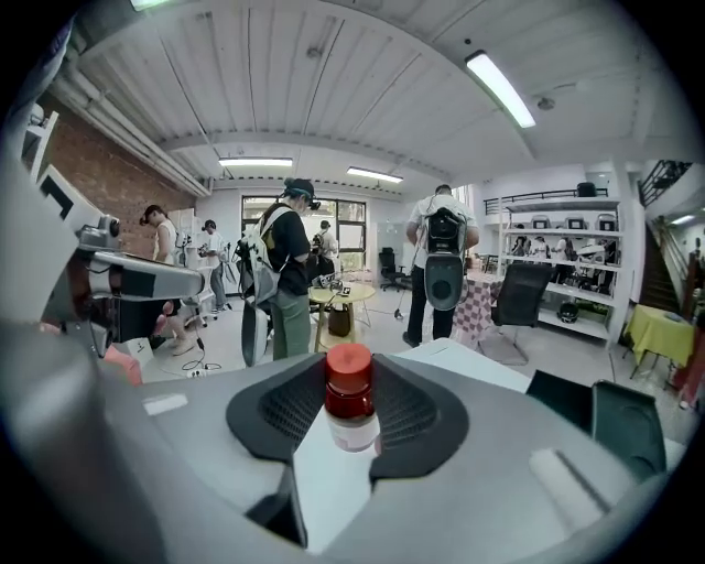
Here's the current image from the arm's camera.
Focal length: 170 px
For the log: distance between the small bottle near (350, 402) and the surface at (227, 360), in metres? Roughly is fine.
2.14 metres.

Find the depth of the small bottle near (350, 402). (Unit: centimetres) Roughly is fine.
10 centimetres.

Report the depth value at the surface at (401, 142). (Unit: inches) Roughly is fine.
93 inches.

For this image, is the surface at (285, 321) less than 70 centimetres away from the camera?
No.

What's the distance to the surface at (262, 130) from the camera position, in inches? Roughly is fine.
74 inches.

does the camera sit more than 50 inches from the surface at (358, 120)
Yes.

